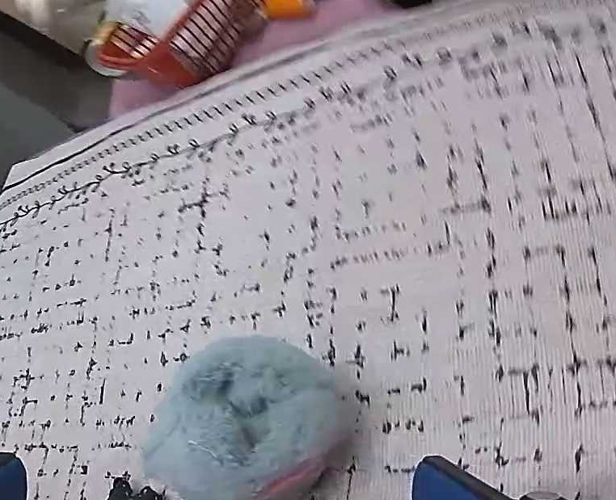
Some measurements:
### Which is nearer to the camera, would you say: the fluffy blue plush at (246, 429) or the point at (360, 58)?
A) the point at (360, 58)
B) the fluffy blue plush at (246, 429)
B

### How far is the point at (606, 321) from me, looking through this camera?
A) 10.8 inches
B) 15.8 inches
A

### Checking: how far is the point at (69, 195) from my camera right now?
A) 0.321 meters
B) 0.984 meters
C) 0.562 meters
C

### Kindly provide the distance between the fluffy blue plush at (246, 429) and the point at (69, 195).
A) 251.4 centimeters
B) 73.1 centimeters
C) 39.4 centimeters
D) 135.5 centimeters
C

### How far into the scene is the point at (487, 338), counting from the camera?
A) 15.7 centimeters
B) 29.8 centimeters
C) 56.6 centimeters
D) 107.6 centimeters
B

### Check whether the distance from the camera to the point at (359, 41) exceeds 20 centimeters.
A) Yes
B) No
A

